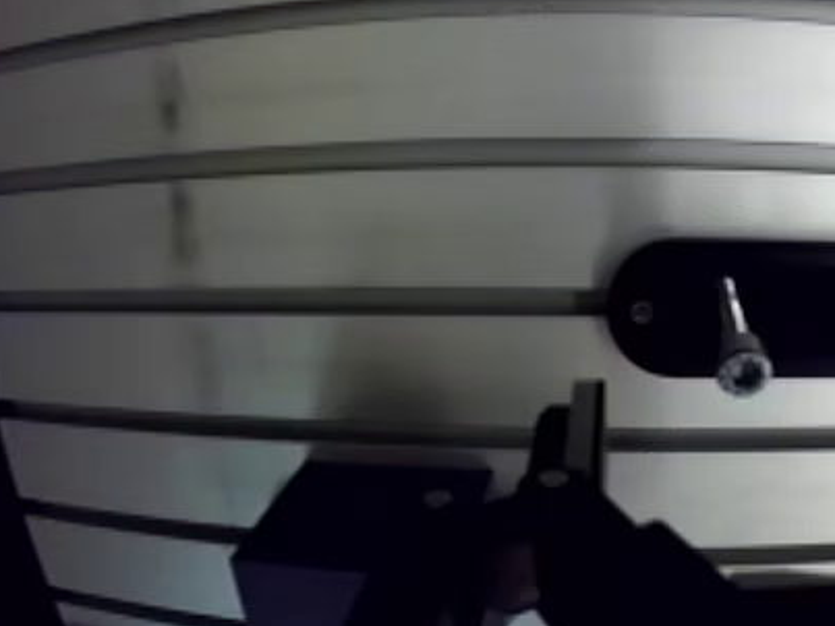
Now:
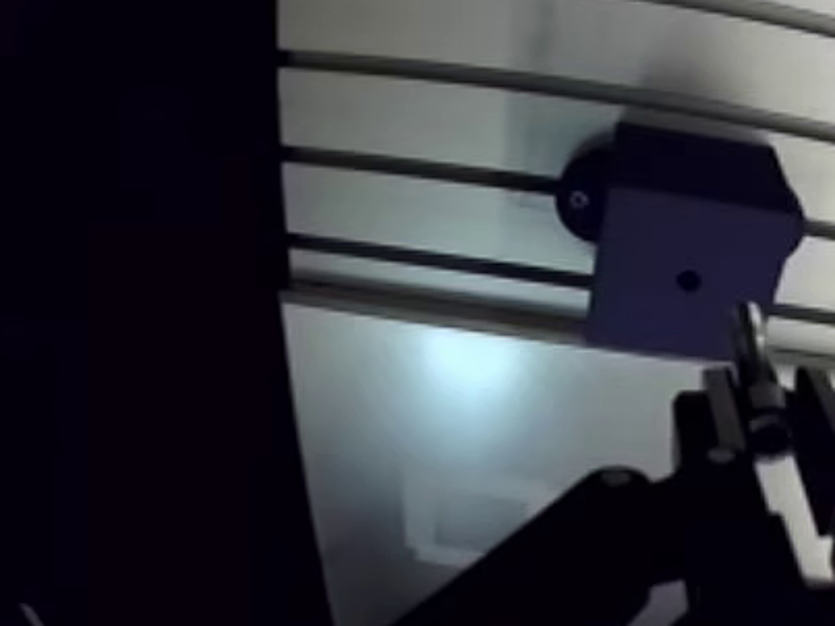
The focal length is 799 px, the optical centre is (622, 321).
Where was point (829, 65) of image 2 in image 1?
[538, 352]
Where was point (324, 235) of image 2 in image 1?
[82, 591]
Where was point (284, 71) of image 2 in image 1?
[2, 421]
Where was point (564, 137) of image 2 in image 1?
[260, 484]
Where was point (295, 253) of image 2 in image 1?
[62, 607]
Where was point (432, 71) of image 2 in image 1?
[124, 417]
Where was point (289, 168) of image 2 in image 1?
[33, 521]
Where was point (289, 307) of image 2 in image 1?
out of view
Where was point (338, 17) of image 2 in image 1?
[30, 363]
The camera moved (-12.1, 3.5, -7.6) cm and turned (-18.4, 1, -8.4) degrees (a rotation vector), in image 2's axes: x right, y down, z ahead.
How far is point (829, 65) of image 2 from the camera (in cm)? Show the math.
In image 1: (538, 352)
Lens distortion: too large to triangulate
Estimated depth ≈ 33.6 cm
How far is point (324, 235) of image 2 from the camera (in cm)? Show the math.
In image 1: (82, 591)
Lens distortion: too large to triangulate
Estimated depth ≈ 39.2 cm
